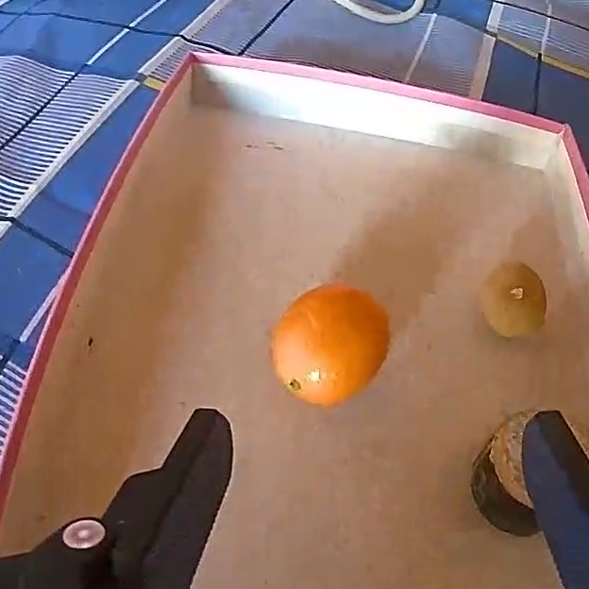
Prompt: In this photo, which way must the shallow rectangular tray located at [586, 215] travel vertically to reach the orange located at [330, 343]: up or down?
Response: down

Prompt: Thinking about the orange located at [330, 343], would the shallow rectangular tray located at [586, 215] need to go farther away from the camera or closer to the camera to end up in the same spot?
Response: closer

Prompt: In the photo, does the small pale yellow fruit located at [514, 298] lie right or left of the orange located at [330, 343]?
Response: right

